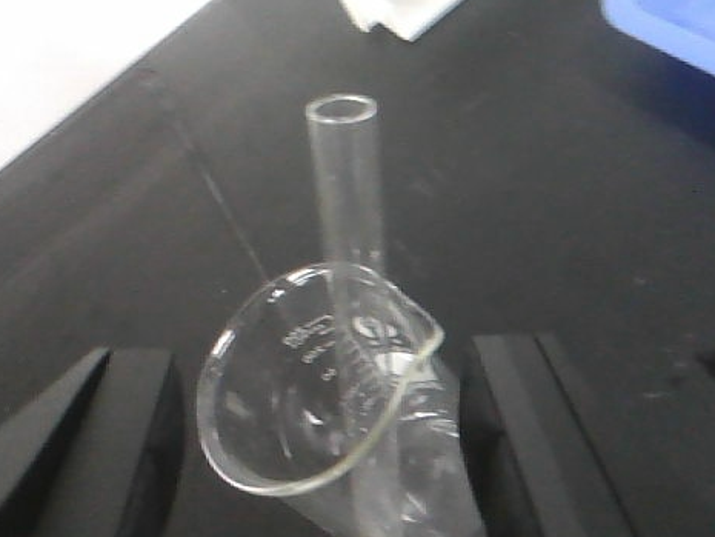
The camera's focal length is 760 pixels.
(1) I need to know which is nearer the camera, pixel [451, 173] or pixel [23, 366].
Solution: pixel [451, 173]
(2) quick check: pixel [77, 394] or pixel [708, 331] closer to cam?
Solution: pixel [77, 394]
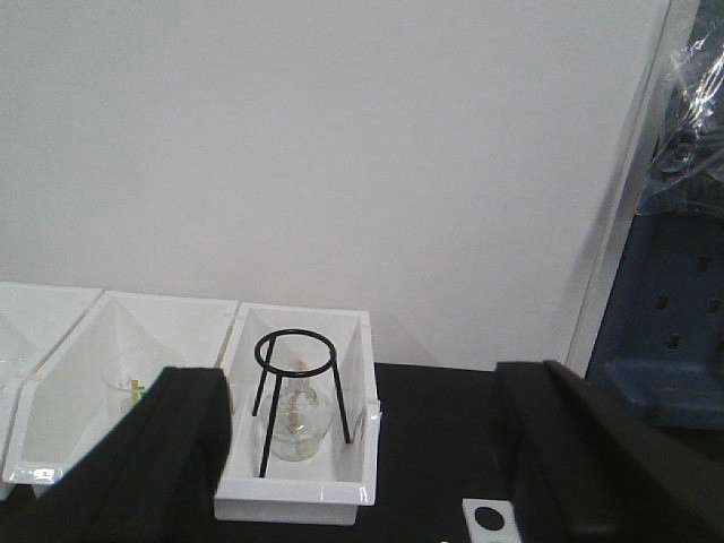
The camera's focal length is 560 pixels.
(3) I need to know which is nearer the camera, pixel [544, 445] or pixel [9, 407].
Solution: pixel [544, 445]
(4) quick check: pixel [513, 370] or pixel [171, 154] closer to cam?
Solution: pixel [513, 370]
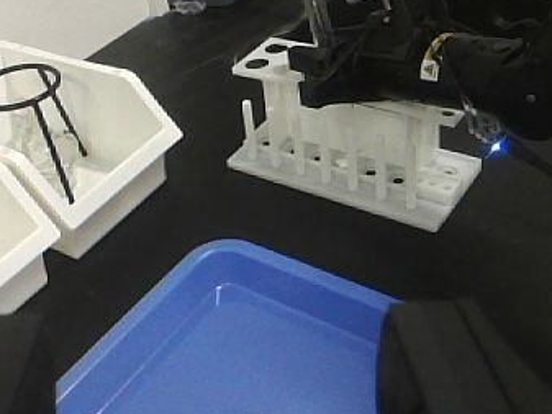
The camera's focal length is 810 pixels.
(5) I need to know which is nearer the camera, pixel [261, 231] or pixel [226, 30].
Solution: pixel [261, 231]
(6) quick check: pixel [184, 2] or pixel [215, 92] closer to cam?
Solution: pixel [215, 92]
